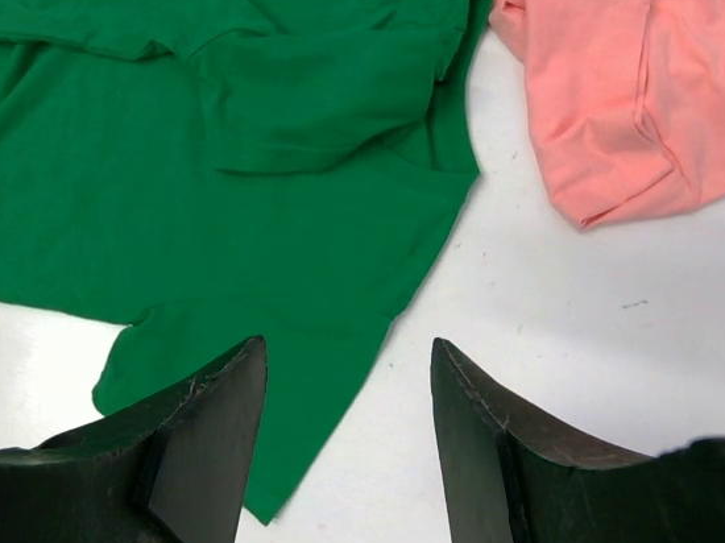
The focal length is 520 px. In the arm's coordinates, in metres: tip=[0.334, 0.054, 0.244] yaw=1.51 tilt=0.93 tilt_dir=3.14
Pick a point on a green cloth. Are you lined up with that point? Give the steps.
Green cloth: at (203, 161)
Where the gripper would land if lowered vertically: (384, 327)
Gap right in the image ≈ -0.137 m
Gap up in the image ≈ 0.125 m
Image right, in the arm's axes = (cos(yaw), sin(yaw)) = (cos(1.51), sin(1.51)) = (0.061, 0.998)
Image up, in the arm's axes = (-sin(yaw), cos(yaw)) = (-0.998, 0.061)
Move = gap right × image right + gap up × image up = -0.137 × (0.061, 0.998) + 0.125 × (-0.998, 0.061) = (-0.133, -0.129) m
New position = tip + move = (0.334, 0.054) + (-0.133, -0.129) = (0.201, -0.075) m
Distance to move = √((-0.133)² + (-0.129)²) = 0.185 m
Lined up (within 0.02 m)? 0.185 ≥ 0.02, so no
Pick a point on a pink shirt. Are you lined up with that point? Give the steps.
Pink shirt: at (651, 63)
Where the gripper would land if lowered vertically: (384, 327)
Gap right in the image ≈ 0.186 m
Gap up in the image ≈ 0.184 m
Image right, in the arm's axes = (cos(yaw), sin(yaw)) = (cos(1.51), sin(1.51)) = (0.061, 0.998)
Image up, in the arm's axes = (-sin(yaw), cos(yaw)) = (-0.998, 0.061)
Move = gap right × image right + gap up × image up = 0.186 × (0.061, 0.998) + 0.184 × (-0.998, 0.061) = (-0.172, 0.197) m
New position = tip + move = (0.334, 0.054) + (-0.172, 0.197) = (0.162, 0.251) m
Distance to move = √((-0.172)² + 0.197²) = 0.262 m
Lined up (within 0.02 m)? 0.262 ≥ 0.02, so no
